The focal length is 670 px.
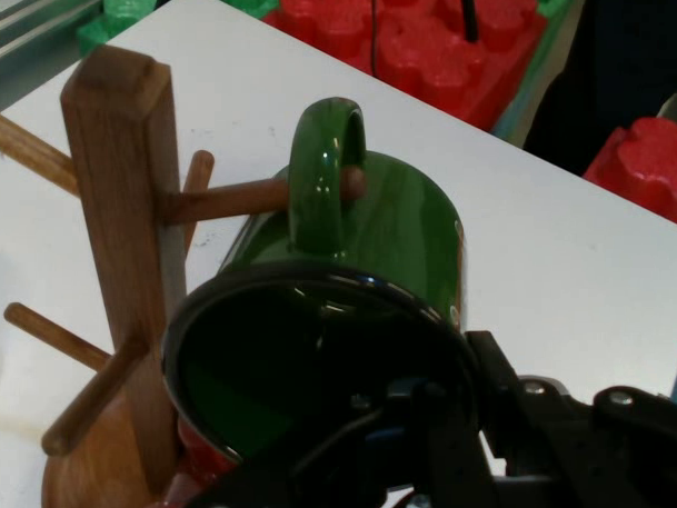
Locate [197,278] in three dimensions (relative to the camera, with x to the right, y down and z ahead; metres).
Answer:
(-0.109, 0.019, 0.522)

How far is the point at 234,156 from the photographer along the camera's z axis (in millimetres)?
608

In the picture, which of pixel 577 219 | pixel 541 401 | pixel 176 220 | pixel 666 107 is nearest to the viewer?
pixel 541 401

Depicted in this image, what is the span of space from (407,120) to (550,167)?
146 millimetres

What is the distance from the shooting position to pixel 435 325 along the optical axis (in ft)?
0.491

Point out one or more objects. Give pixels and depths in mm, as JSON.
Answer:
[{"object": "round wooden peg", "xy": [234, 199], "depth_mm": 191}, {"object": "brown wooden mug tree", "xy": [121, 209], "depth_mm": 191}]

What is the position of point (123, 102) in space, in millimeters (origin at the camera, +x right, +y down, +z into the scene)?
(-52, -37, 163)

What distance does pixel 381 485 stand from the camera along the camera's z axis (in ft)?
0.463

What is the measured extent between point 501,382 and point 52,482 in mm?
339

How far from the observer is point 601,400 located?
0.449 ft

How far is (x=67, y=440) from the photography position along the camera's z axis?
0.195 meters

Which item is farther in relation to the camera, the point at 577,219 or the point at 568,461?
the point at 577,219

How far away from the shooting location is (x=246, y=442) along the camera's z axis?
0.644 feet

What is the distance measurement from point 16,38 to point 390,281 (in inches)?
28.66

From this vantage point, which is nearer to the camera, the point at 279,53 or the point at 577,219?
the point at 577,219

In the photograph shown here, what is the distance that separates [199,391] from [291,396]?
0.034m

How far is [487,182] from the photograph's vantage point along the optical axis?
62.9 centimetres

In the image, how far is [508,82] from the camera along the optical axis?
0.949 meters
